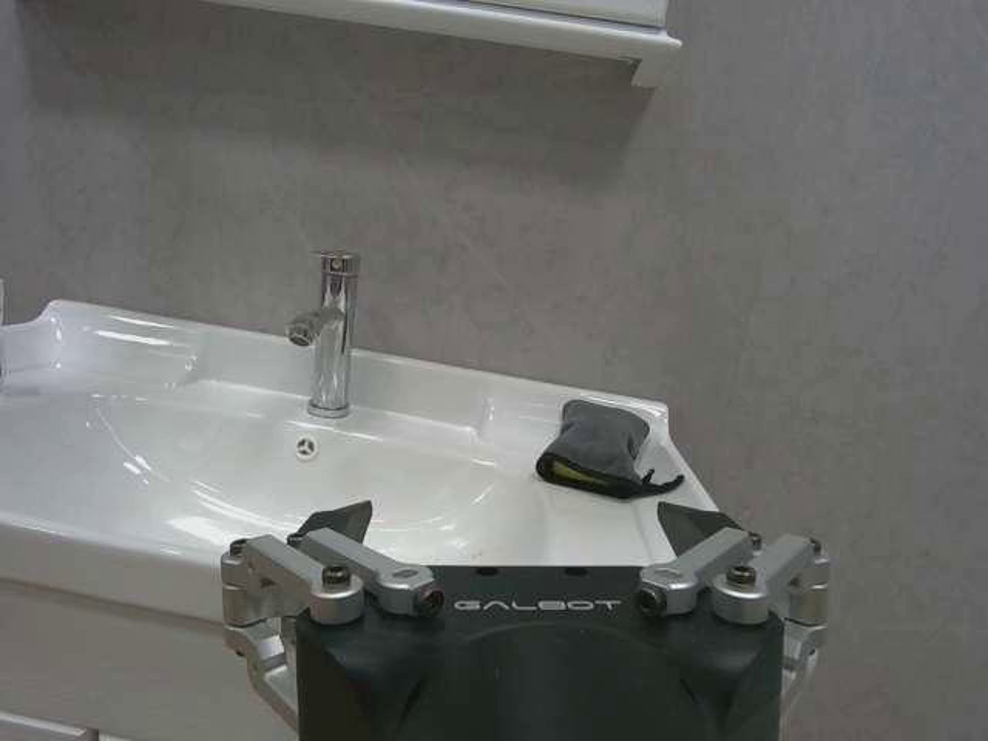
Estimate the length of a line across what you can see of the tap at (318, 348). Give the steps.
Real span: about 19.2 cm
Edges: (313, 415), (326, 251)
Span in pixels = sqrt((326 - 313)^2 + (415 - 251)^2) = 165 px
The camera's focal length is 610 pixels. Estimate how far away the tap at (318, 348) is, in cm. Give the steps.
Distance from the camera = focal length * real span / span in pixels = 610 * 19.2 / 165 = 71.0 cm
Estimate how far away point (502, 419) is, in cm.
72.1
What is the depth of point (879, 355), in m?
0.72
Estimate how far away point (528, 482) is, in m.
0.61
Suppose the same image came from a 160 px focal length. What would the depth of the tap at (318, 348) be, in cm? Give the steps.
Distance from the camera = focal length * real span / span in pixels = 160 * 19.2 / 165 = 18.6 cm
